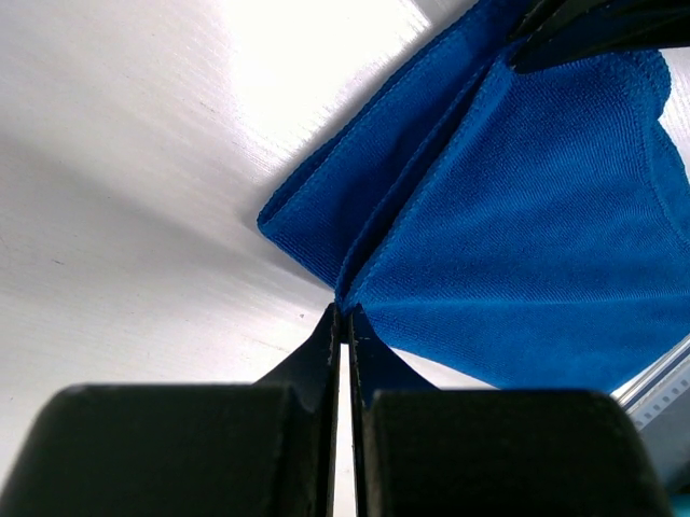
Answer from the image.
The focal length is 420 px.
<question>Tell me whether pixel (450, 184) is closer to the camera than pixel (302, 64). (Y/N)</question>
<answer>N</answer>
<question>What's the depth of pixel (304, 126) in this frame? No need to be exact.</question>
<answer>14 cm</answer>
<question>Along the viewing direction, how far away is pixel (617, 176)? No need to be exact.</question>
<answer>19 cm</answer>
